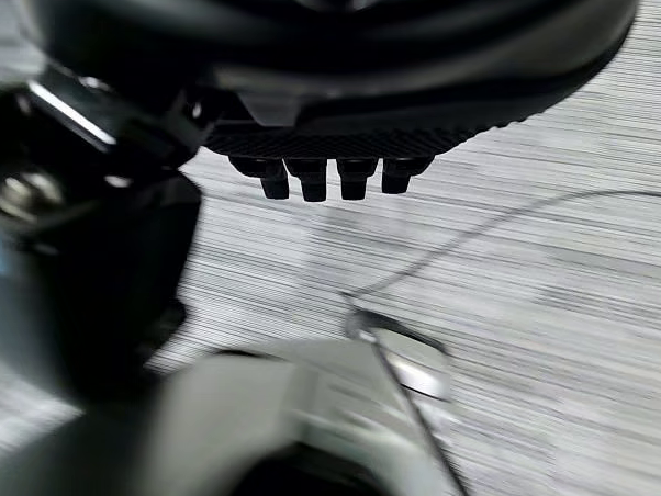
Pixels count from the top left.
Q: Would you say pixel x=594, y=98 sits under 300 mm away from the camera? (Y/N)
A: N
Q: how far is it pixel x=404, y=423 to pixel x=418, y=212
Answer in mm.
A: Straight line: 567 mm.
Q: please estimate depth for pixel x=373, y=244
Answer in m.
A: Estimated at 0.646 m.
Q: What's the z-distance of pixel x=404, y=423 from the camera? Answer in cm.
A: It's roughly 10.2 cm from the lens.
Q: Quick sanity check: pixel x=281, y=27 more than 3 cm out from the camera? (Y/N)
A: Y
